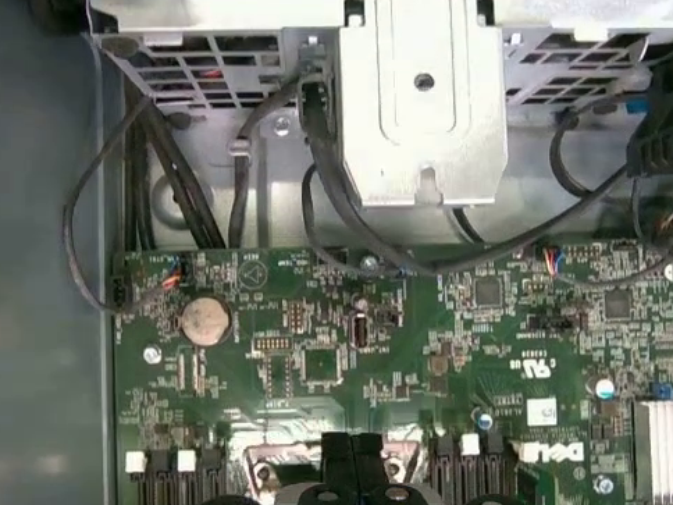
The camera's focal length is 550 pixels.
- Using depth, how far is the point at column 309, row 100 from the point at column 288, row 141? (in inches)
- 3.0 inches
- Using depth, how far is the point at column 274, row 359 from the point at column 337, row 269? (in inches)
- 1.9 inches
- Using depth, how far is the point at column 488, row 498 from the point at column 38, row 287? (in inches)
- 5.8 inches
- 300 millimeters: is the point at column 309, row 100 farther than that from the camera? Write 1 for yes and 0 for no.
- 0
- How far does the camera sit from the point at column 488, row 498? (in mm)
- 114 millimeters
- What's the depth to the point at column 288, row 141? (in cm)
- 25.2 centimeters
